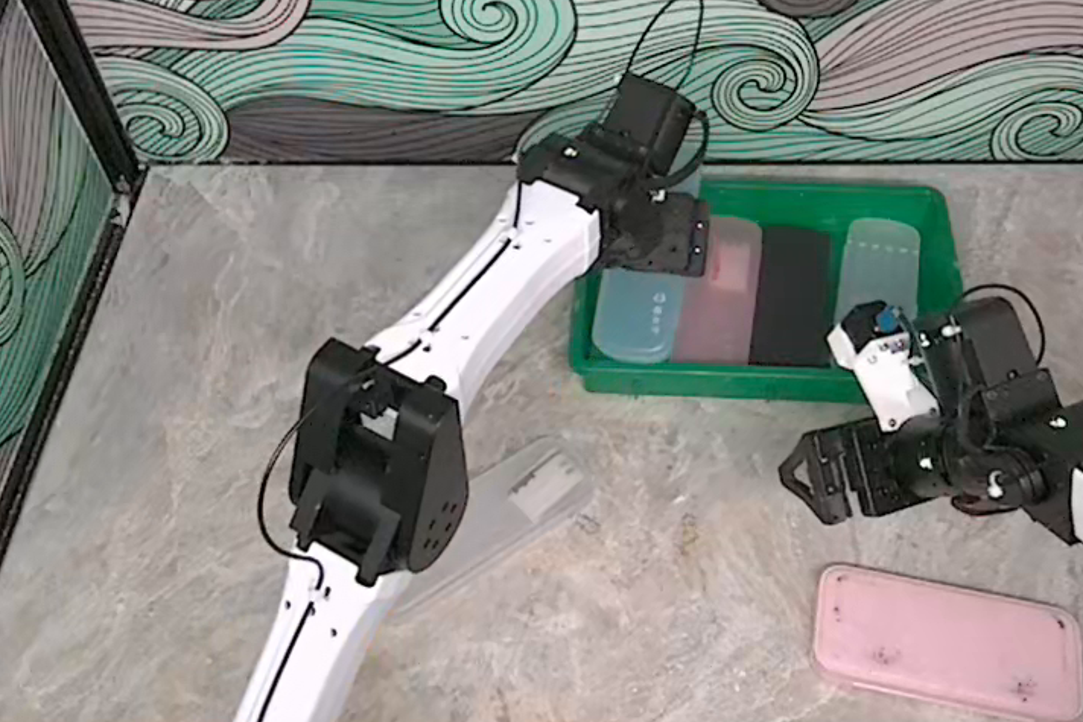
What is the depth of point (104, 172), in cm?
124.5
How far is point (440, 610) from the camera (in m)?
0.908
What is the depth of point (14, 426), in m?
1.060
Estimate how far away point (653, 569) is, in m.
0.934
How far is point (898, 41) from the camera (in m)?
1.163
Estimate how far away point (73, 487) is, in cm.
98.2
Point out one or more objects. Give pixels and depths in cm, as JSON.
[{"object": "pink flat lidded box", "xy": [1012, 655], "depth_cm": 85.5}, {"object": "black pencil case", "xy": [791, 294], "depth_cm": 110.6}]
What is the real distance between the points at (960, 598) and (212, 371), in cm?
70.5
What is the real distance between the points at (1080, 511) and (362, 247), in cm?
78.4
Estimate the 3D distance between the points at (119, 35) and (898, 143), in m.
0.852
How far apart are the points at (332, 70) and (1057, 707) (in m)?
0.904
